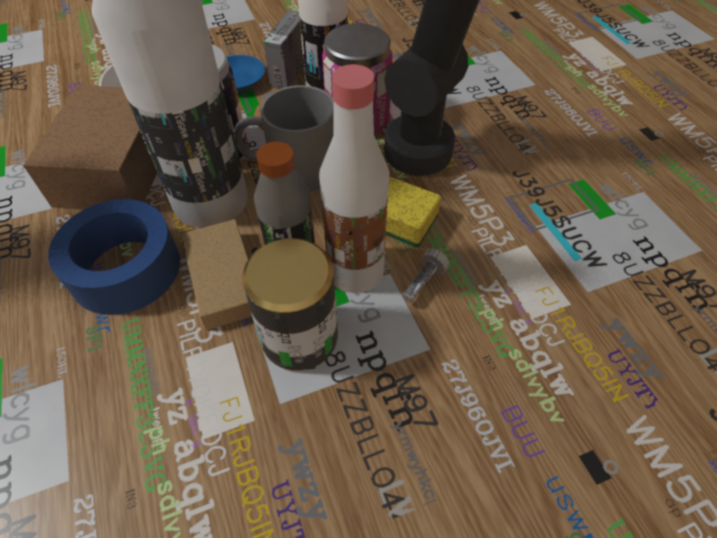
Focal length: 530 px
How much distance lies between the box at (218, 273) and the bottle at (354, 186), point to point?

Approximately 0.184m

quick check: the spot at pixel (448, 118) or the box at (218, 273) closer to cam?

The box at (218, 273)

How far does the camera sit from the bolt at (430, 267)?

Approximately 0.538m

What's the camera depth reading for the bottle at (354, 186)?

Approximately 0.427m

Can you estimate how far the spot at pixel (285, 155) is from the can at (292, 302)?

Approximately 0.122m

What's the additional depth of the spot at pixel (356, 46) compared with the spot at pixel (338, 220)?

Approximately 0.153m

